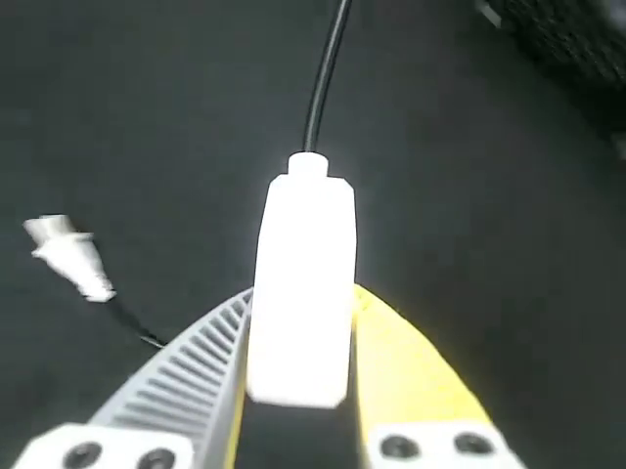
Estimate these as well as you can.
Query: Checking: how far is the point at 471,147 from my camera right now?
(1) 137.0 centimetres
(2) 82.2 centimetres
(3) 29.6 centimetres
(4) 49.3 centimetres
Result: 3
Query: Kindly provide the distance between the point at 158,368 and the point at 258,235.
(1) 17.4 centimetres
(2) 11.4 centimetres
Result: 1
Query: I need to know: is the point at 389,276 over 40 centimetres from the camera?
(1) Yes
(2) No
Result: 2
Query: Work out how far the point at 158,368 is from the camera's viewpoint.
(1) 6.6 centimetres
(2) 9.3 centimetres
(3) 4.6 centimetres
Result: 2
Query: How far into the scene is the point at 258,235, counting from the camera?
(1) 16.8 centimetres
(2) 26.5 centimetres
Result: 2
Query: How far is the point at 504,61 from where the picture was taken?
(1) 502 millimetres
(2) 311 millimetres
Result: 2
